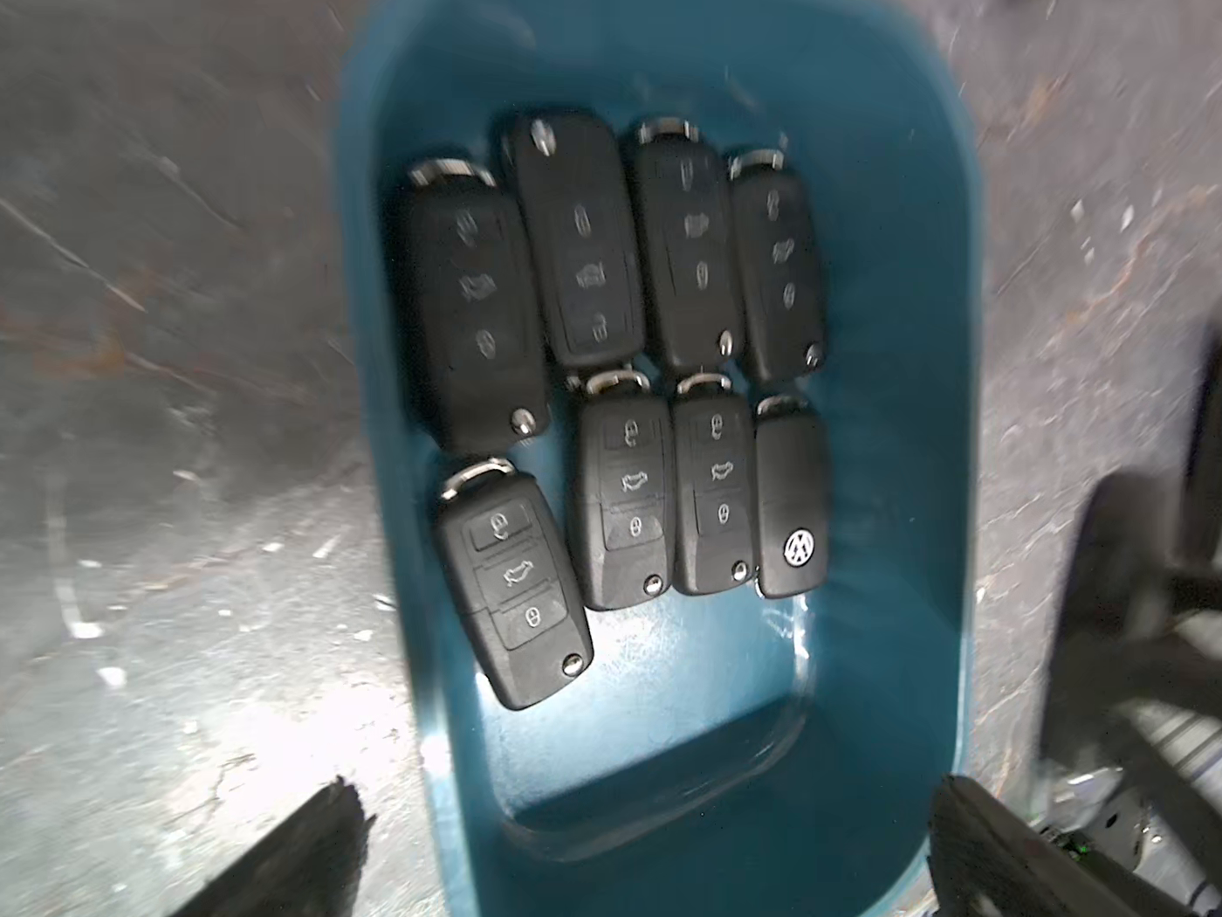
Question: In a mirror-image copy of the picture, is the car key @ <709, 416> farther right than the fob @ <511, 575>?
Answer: no

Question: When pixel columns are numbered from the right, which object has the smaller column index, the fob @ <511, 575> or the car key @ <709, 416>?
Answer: the car key

